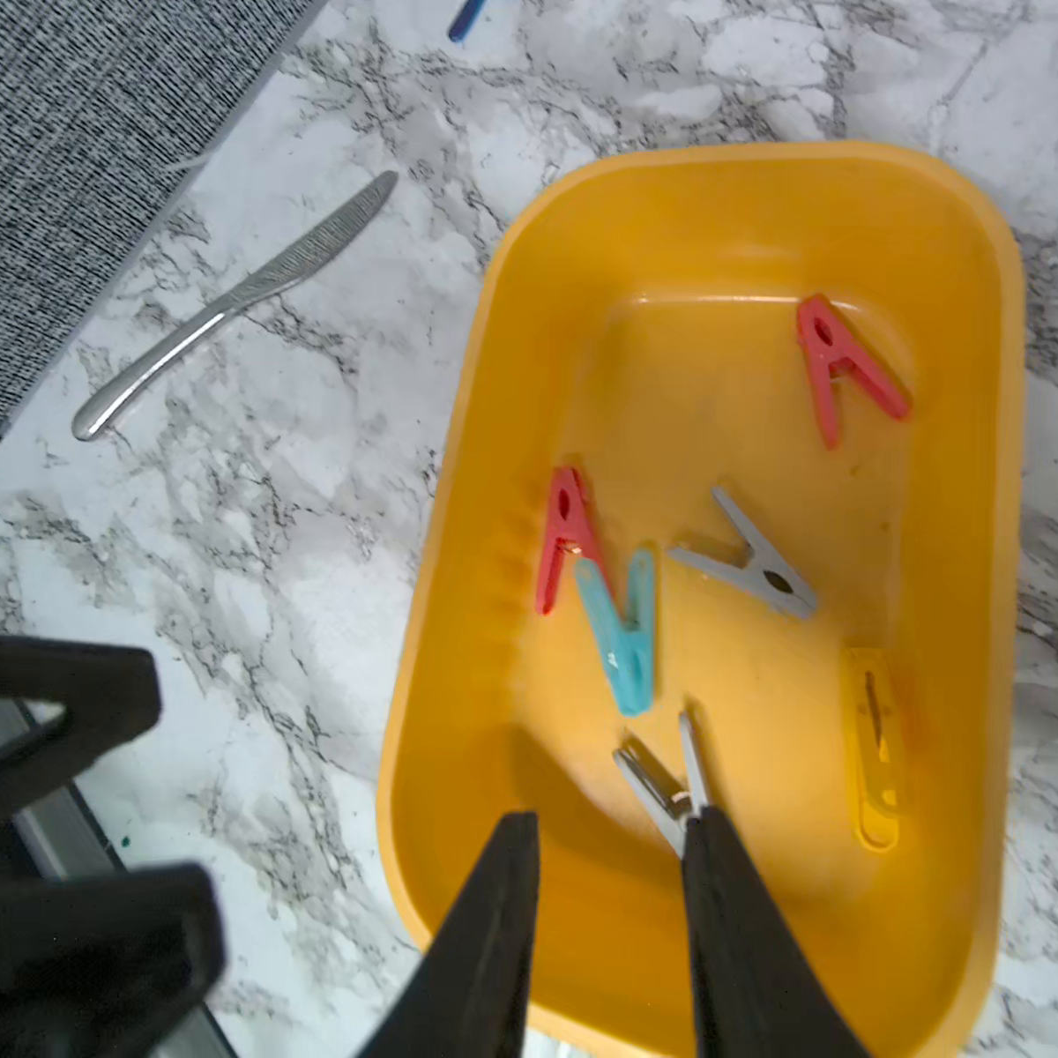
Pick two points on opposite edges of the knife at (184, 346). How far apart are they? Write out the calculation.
True size ≈ 22.2 cm
Opposite edges: (72, 431), (391, 190)
Apparent size = √((391 − 72)² + (431 − 190)²) = 400 px
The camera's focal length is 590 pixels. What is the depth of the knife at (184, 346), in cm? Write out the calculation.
Distance from the camera = focal length × true size ÷ apparent size = 590 × 22.2 ÷ 400 = 32.7 cm
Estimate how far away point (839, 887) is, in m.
0.20
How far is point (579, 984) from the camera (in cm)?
17.2
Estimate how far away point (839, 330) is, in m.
0.22
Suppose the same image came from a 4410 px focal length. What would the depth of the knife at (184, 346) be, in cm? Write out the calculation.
Distance from the camera = focal length × true size ÷ apparent size = 4410 × 22.2 ÷ 400 = 244.8 cm
